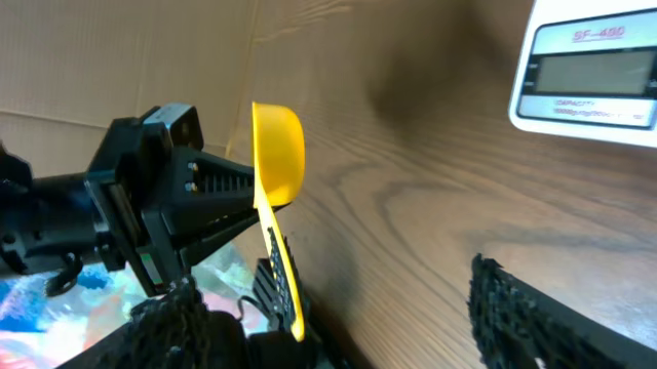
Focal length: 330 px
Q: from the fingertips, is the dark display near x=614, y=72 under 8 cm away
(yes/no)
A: no
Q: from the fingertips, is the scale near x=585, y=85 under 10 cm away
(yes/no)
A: no
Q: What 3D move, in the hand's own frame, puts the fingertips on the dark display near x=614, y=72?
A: right: 14.5 cm, up: 5.3 cm, forward: 10.3 cm
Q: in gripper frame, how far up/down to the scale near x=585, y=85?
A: up: 4.5 cm
